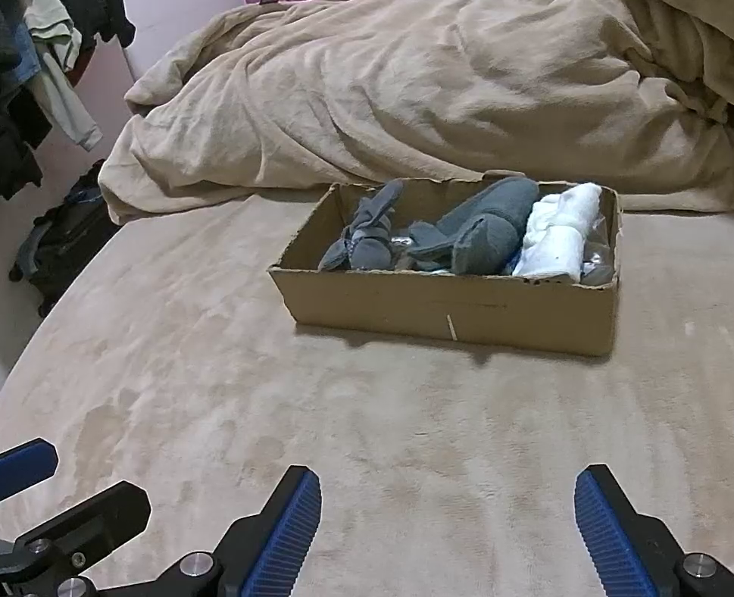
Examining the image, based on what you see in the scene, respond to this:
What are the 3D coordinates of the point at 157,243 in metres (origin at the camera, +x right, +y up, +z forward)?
(-0.302, 0.083, 0.620)

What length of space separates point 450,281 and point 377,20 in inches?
19.97

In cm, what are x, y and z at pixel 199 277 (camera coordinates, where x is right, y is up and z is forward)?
(-19.2, 2.7, 51.1)

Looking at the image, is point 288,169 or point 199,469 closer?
point 199,469

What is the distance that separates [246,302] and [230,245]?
0.420 feet

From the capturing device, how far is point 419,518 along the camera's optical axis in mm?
247

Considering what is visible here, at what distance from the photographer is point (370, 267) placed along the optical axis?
33.8 centimetres

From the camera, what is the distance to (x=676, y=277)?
327 mm

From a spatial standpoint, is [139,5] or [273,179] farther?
[139,5]

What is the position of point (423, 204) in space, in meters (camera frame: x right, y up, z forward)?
(0.048, 0.083, 0.405)

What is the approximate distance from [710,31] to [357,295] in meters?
0.415

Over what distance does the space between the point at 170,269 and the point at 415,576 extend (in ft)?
1.528

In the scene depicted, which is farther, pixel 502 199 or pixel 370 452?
pixel 502 199

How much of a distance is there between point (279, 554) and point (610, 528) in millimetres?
72

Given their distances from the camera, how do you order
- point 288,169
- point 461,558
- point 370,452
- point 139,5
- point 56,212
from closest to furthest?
point 461,558 → point 370,452 → point 288,169 → point 56,212 → point 139,5

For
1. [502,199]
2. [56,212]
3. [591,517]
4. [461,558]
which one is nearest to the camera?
[591,517]

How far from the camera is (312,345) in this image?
37.4cm

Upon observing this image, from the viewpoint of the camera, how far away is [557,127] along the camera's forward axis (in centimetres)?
38.9

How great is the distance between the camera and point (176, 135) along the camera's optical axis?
62.2cm

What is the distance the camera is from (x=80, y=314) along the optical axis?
0.549 meters

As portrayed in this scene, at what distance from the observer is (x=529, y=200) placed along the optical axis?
0.311 meters

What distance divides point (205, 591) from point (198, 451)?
0.282 metres

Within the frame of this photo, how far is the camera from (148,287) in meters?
0.534
